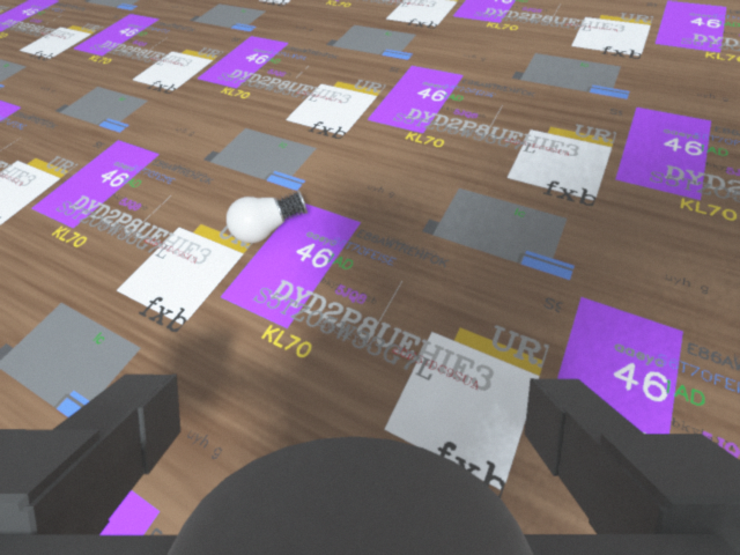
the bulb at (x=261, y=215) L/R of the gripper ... Left.
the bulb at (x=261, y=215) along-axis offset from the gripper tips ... 9 cm.
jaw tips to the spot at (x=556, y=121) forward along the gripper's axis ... 15 cm.
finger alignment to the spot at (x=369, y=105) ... Right by 1 cm; up by 13 cm.
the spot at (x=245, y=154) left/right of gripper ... Left.
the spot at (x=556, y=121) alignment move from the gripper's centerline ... Right by 13 cm; up by 11 cm.
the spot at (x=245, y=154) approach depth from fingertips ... 16 cm.
